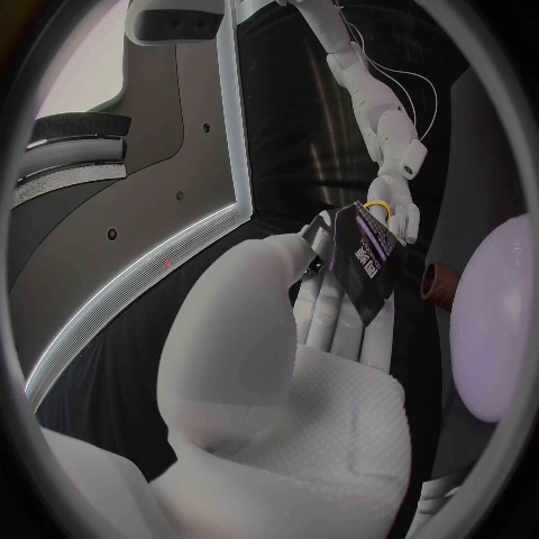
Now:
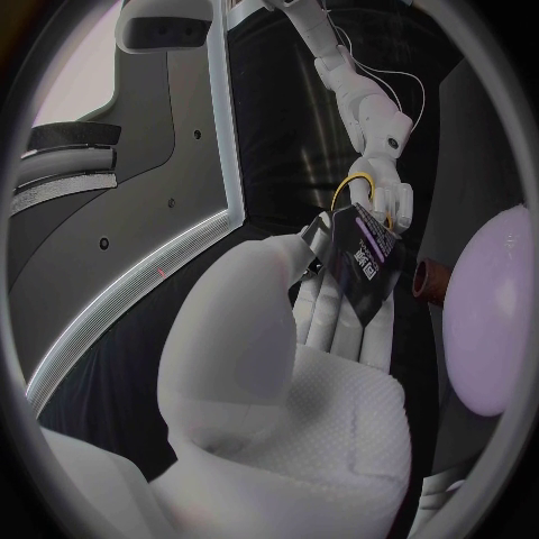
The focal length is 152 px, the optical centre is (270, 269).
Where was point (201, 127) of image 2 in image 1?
[210, 120]
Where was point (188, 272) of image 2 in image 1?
[195, 264]
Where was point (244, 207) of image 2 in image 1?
[252, 201]
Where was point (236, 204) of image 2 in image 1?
[244, 199]
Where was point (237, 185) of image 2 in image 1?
[245, 180]
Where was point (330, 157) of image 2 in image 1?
[339, 154]
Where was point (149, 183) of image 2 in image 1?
[158, 176]
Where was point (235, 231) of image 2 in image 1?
[242, 226]
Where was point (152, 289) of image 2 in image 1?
[158, 280]
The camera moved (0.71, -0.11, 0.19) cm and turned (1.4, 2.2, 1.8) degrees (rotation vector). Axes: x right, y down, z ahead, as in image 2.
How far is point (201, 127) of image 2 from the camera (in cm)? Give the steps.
Same point in image 1: (210, 120)
Lens distortion: too large to triangulate
Estimated depth ~ 107.2 cm
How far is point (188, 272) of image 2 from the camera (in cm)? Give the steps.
Same point in image 1: (195, 264)
Lens distortion: too large to triangulate
Estimated depth ~ 120.5 cm
